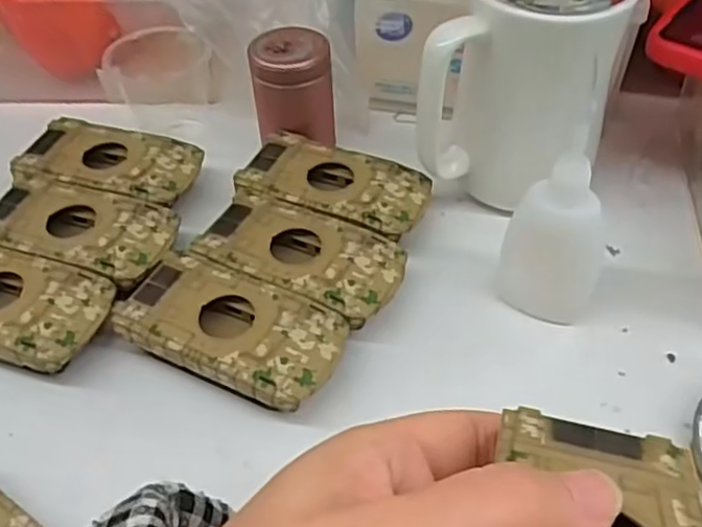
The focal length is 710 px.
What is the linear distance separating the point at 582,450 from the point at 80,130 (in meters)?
0.329

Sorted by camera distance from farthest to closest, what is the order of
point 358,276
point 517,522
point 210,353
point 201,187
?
point 201,187 > point 358,276 > point 210,353 > point 517,522

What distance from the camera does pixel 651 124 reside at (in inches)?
16.61

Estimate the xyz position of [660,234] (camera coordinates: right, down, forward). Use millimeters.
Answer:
(161, -15, 370)

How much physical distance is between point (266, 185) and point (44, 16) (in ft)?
0.610

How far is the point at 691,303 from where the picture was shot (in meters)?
0.338

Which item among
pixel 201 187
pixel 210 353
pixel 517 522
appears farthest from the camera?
pixel 201 187

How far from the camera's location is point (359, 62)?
429 millimetres

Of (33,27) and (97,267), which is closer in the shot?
(97,267)

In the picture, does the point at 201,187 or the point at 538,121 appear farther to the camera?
the point at 201,187

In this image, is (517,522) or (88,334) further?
(88,334)

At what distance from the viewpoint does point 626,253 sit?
0.361 metres

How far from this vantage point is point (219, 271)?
1.074 feet

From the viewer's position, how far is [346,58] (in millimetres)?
419

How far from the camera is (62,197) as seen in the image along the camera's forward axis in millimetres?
366

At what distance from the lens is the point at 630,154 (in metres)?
0.413

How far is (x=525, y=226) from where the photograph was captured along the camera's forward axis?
1.020 feet

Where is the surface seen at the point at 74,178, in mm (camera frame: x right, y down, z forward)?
(-146, -45, 375)

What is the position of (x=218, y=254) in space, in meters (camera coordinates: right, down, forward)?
(-0.062, -0.004, 0.334)

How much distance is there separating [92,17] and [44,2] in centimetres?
2.7

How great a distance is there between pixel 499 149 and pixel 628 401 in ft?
0.441

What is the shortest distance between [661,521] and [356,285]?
6.95 inches

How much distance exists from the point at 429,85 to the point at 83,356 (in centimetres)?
20.0
